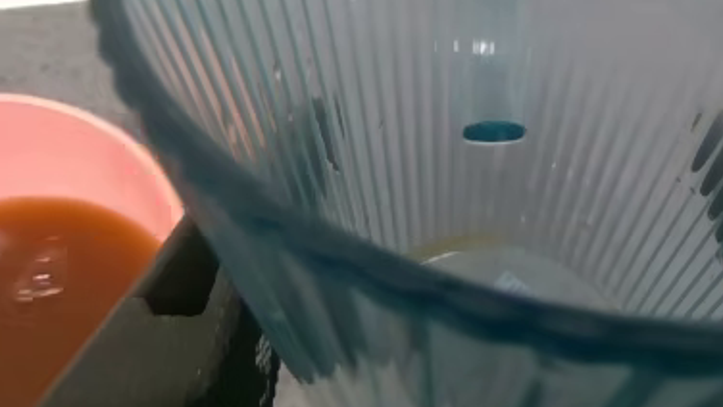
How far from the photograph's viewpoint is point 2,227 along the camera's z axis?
236 mm

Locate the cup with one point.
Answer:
[620, 95]

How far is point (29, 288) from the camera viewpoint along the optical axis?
0.755 feet

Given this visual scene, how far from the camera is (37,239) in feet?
0.770

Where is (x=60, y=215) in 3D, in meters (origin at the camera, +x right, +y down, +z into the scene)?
(-0.102, 0.004, 0.234)

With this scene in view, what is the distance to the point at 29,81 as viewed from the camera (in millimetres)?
303

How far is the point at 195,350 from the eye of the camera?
0.078 m

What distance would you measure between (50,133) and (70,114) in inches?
0.58

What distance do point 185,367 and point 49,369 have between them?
167 mm

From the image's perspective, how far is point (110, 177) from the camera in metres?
0.213

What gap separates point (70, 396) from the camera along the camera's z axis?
0.240 ft

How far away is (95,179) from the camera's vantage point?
0.219 metres

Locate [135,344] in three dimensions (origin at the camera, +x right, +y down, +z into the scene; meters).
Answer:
(-0.026, 0.016, 0.079)
